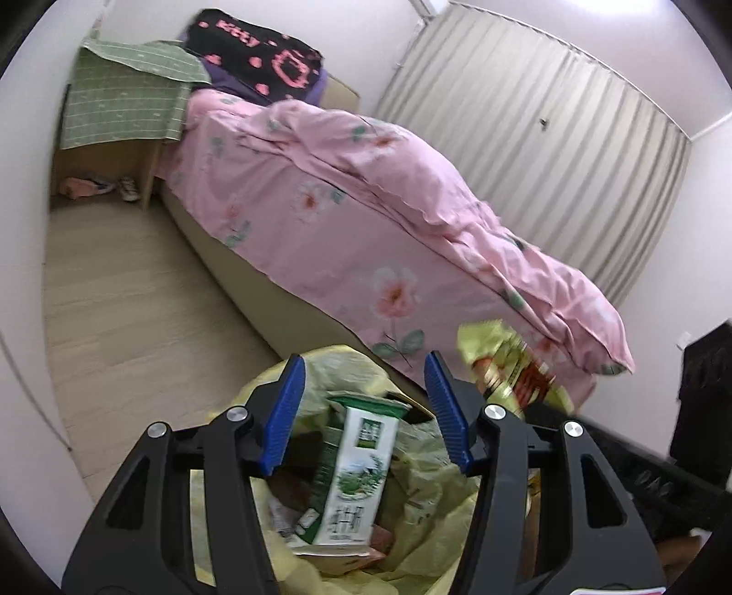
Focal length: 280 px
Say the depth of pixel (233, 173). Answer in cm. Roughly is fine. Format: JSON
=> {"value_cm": 78}
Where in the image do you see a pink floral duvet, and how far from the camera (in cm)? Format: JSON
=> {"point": [366, 206], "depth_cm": 58}
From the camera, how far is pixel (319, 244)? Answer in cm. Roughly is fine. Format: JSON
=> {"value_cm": 65}
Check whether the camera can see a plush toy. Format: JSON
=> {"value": false}
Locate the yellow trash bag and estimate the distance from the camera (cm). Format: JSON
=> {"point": [411, 517], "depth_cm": 19}
